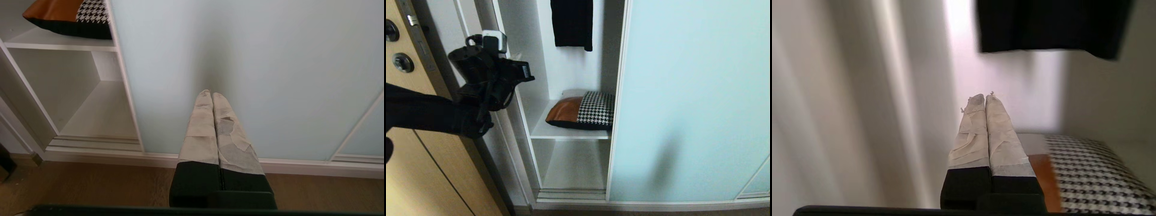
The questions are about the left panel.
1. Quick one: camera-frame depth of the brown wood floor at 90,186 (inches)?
31.6 in.
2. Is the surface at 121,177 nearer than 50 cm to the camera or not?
No.
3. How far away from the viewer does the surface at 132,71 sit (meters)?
0.568 m.
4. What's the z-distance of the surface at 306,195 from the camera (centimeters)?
77.6 cm.
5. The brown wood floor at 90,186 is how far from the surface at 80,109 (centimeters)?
42.4 cm.
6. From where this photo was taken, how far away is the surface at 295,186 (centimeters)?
80.3 cm.
